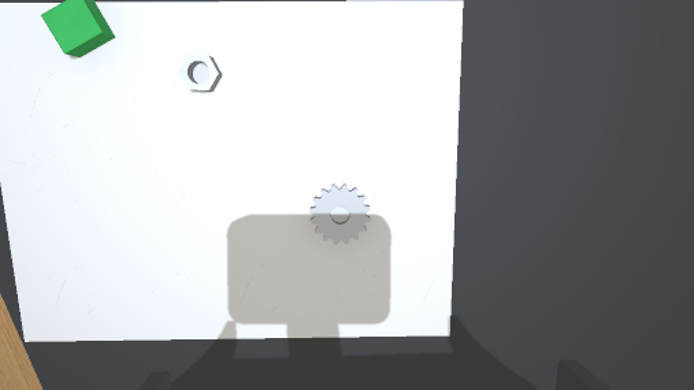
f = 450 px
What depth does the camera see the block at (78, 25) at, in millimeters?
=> 321 mm
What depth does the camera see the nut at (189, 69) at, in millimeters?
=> 340 mm
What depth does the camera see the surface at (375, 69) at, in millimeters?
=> 353 mm
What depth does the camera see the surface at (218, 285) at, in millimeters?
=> 378 mm
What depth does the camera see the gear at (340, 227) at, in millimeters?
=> 364 mm
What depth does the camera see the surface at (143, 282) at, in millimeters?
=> 376 mm
